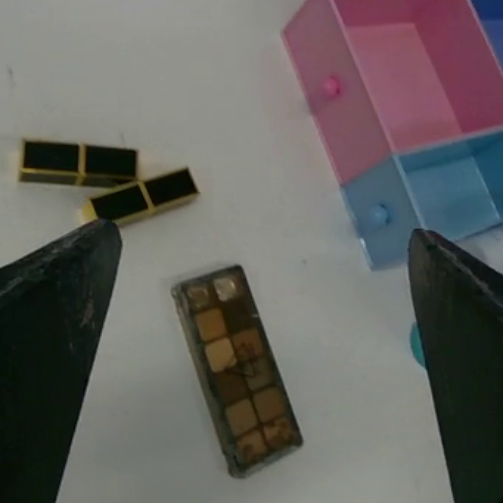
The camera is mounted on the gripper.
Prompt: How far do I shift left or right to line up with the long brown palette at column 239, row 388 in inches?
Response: left by 0.9 inches

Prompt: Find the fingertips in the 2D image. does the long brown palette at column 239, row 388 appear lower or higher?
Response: lower

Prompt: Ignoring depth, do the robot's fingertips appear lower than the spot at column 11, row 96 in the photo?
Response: yes

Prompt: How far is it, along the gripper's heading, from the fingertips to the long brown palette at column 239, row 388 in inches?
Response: 2.0 inches

